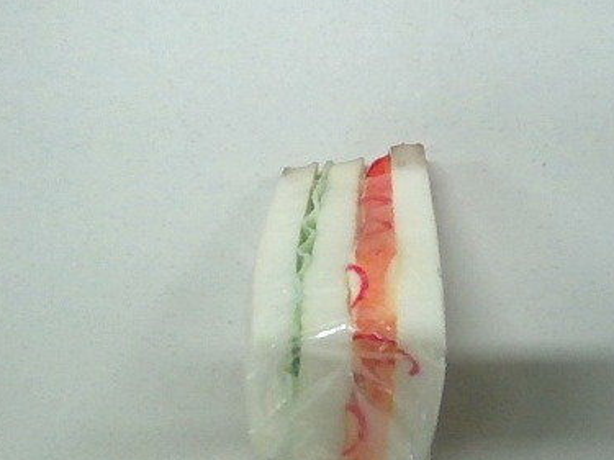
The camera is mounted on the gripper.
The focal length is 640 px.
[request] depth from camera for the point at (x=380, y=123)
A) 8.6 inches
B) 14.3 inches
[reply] A
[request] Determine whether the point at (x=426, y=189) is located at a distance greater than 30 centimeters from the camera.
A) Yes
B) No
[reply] B
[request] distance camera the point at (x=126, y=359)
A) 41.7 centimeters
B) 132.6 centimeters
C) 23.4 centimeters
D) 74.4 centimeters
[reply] C
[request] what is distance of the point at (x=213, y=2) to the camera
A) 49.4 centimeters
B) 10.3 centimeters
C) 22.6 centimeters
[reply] C
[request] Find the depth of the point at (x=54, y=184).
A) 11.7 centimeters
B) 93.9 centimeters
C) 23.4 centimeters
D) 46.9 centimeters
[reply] C
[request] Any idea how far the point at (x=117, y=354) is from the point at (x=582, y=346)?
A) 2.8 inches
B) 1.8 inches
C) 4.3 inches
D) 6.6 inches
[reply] D
